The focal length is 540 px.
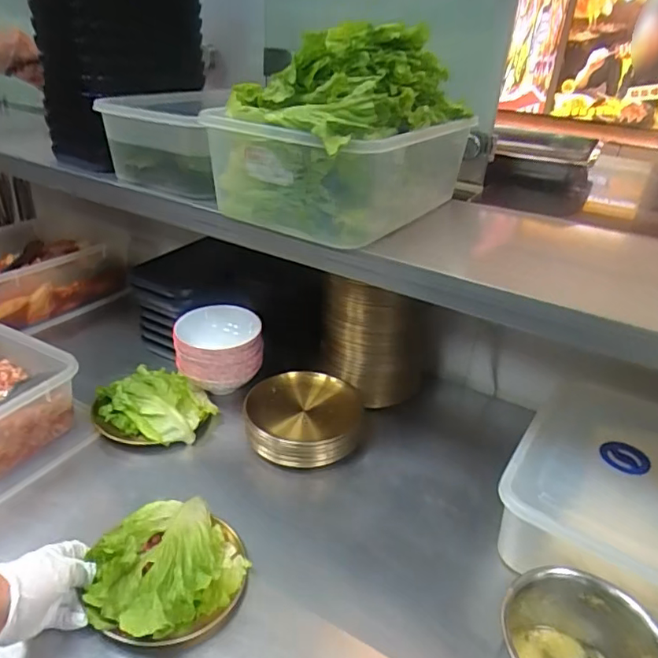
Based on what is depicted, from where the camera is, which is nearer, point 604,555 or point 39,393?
point 604,555

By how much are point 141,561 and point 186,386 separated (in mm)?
319

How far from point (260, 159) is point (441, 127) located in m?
0.21

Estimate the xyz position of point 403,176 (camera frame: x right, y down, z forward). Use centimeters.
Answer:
(8.1, -16.6, 58.4)

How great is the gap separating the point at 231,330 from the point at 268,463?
22.7cm

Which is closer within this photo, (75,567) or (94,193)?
(75,567)

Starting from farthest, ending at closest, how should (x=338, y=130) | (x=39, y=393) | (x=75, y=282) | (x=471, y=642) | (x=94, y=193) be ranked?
(x=75, y=282) > (x=94, y=193) > (x=39, y=393) > (x=471, y=642) > (x=338, y=130)

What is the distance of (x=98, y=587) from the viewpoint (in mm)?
512

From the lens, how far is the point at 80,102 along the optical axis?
0.74 meters

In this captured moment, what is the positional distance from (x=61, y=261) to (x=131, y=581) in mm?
724

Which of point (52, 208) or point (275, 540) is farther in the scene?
point (52, 208)

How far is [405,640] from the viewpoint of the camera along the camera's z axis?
0.55 metres

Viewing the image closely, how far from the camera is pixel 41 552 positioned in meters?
0.50

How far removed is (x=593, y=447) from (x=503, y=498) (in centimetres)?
14.4

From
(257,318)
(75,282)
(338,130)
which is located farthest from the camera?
(75,282)

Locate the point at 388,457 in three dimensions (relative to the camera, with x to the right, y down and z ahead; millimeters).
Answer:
(84, 181, 754)

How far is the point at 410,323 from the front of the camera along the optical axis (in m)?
0.80

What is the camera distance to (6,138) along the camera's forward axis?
114.6cm

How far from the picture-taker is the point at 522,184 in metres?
0.83

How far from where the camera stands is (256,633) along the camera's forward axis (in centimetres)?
53.1

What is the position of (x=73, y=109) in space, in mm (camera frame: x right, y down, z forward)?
(-362, -311, 758)

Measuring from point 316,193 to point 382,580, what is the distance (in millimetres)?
433

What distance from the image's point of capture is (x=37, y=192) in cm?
132.3
